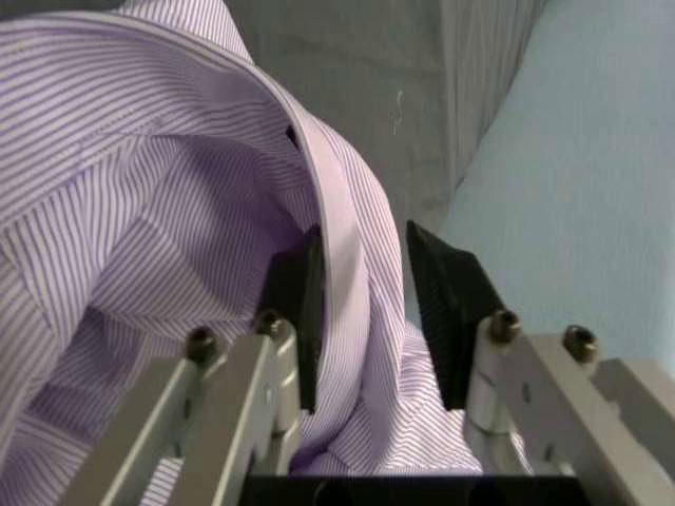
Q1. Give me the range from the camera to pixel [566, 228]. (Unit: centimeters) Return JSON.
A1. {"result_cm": 57.4}

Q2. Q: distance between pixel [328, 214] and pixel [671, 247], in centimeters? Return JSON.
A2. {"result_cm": 65.3}

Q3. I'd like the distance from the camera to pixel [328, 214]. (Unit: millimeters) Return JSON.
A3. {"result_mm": 133}

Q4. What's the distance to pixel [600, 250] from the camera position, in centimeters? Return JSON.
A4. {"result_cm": 54.5}

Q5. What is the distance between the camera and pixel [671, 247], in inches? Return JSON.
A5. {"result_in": 20.6}

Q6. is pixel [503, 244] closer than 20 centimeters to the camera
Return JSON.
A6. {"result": false}

